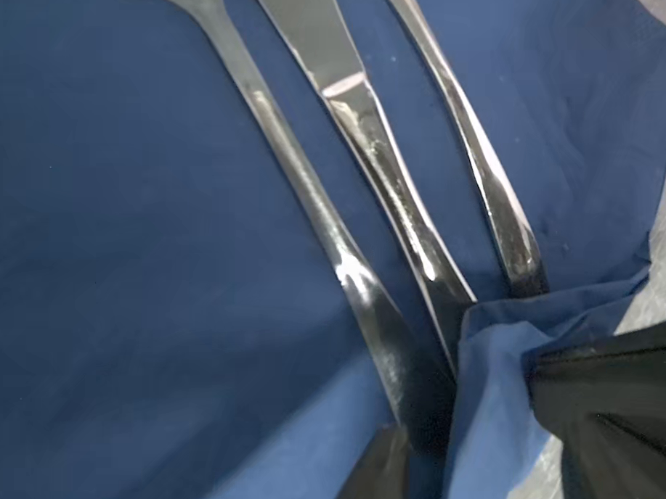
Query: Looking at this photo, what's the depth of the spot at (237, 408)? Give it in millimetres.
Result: approximately 116mm
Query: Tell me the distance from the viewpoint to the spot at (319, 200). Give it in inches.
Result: approximately 4.4in
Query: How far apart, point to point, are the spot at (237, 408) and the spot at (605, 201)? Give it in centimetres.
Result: approximately 12.4cm
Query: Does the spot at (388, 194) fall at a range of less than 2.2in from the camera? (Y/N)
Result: N
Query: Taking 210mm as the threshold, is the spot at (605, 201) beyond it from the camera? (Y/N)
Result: N
